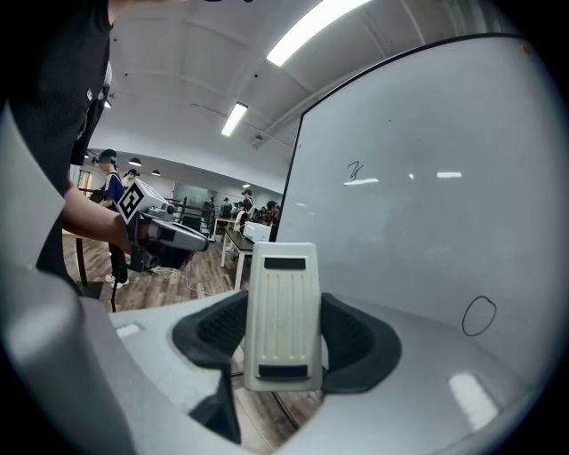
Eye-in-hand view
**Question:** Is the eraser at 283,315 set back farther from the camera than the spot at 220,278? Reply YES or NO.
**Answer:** NO

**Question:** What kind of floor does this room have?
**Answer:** Wood-look plank flooring.

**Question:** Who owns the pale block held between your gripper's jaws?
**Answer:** Can't tell from the photo.

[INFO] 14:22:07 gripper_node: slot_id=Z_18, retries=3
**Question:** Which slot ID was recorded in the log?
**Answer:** Z_18

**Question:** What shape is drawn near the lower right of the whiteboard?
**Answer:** A rough oval outline.

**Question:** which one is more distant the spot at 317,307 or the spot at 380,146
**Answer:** the spot at 380,146

